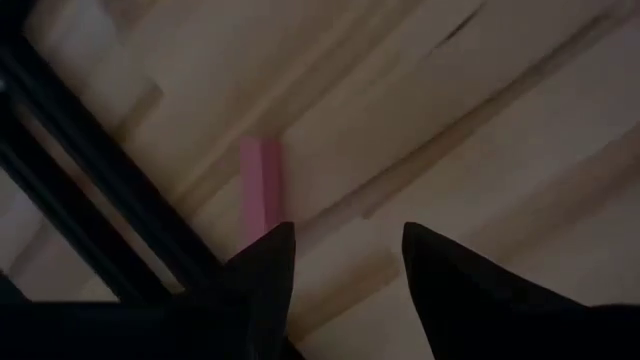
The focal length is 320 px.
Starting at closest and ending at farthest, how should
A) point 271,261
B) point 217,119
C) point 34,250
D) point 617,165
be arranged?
point 271,261 < point 617,165 < point 217,119 < point 34,250

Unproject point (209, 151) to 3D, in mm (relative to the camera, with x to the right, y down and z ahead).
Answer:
(-72, -20, 205)

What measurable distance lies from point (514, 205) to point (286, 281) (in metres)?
0.14

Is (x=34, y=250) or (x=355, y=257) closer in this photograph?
(x=355, y=257)

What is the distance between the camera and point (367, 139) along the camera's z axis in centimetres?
18.1

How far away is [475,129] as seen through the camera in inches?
6.60

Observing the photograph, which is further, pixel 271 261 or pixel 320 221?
pixel 320 221

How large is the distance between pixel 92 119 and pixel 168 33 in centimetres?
8.1

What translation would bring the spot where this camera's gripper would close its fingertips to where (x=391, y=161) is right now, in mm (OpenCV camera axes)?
(28, -31, 72)

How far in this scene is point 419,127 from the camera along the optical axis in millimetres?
174

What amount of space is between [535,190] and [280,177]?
5.52 inches

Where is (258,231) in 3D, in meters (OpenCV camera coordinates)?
(-0.036, 0.028, 0.184)

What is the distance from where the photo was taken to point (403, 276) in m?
0.20

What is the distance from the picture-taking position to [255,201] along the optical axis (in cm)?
18.1

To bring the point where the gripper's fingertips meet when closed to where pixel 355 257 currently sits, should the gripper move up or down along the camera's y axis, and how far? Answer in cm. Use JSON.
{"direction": "down", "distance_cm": 2.7}

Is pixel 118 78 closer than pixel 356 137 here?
No

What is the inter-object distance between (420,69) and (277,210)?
0.11 metres

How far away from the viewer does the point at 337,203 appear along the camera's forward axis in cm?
19.4

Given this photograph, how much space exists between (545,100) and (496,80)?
0.03 meters

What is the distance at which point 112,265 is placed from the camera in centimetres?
21.9

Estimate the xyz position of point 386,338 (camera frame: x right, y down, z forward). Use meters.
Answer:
(0.041, 0.100, 0.206)

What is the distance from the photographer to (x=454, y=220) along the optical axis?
0.592ft

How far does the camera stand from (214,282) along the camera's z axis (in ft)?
0.22

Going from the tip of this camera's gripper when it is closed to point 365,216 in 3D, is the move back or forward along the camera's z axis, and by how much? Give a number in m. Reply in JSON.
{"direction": "forward", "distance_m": 0.082}

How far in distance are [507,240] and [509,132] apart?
0.06 metres

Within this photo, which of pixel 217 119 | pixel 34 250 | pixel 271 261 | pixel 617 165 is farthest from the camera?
pixel 34 250

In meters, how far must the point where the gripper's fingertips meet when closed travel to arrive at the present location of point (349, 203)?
0.08
